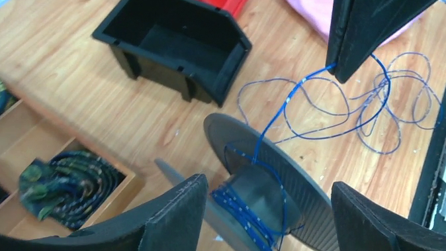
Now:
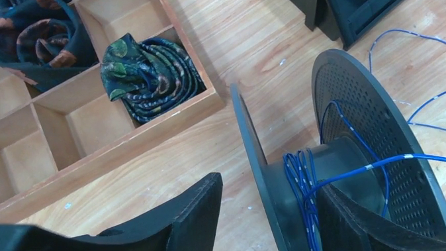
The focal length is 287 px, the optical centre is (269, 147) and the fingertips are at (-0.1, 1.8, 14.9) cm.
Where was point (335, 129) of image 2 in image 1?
[236, 162]
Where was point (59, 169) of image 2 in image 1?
out of view
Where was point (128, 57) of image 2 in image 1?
[43, 177]
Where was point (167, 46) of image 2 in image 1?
[76, 155]
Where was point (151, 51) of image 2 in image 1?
[64, 164]
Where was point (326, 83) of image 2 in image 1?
[217, 135]
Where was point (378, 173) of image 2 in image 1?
[273, 176]
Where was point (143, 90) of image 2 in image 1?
[68, 199]
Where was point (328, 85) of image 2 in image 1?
[220, 136]
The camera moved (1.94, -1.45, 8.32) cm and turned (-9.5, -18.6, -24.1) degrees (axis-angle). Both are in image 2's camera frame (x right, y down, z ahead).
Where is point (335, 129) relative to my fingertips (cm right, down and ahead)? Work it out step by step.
Same point in image 1: (236, 162)
Lens distortion: small
Without the rotation = (236, 162) rotated by (9.5, 18.6, 24.1) degrees = (335, 120)
Disparity in y = 120 - 129 = -9 px, too small to triangulate
Depth: about 19.5 cm
Right of the camera = (x - centre x) * depth / focal length = (335 - 269) * 19.5 / 287 = 4.5 cm
Down from the camera = (y - centre y) * depth / focal length = (129 - 147) * 19.5 / 287 = -1.2 cm
Offset = (right, down, depth) - fingertips = (4.5, -1.2, 19.5) - (-0.1, 1.8, 14.9) = (4.6, -3.0, 4.6) cm
Would closing now pinch that exact spot? no
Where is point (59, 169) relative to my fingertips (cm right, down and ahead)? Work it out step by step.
Same point in image 1: out of view, so can't triangulate
Depth: about 27.8 cm
Right of the camera: about -20.7 cm
Down from the camera: about 2.2 cm
Offset = (right, down, depth) - fingertips = (-20.7, 2.2, 27.8) - (-0.1, 1.8, 14.9) = (-20.6, 0.4, 12.9) cm
Would closing now pinch that exact spot? no
